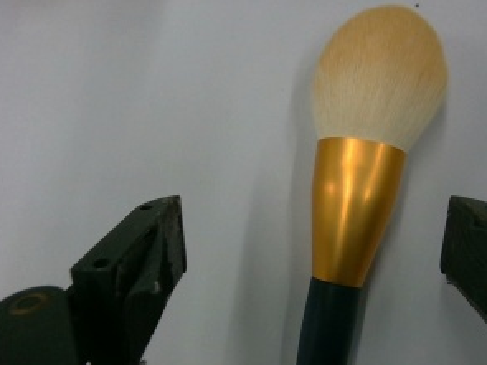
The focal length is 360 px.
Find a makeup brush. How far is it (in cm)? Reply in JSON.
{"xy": [382, 75], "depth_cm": 11.3}
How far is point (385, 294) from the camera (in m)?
0.13
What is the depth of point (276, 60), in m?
0.15
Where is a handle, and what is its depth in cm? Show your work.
Location: (332, 299)
Opposite edges: (300, 332), (350, 342)
Apparent size = sqrt((350 - 300)^2 + (342 - 332)^2) = 51 px
Real size ≈ 1.7 cm
Distance from the camera = focal length * real size / apparent size = 360 * 1.7 / 51 = 12.0 cm
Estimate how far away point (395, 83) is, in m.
0.11
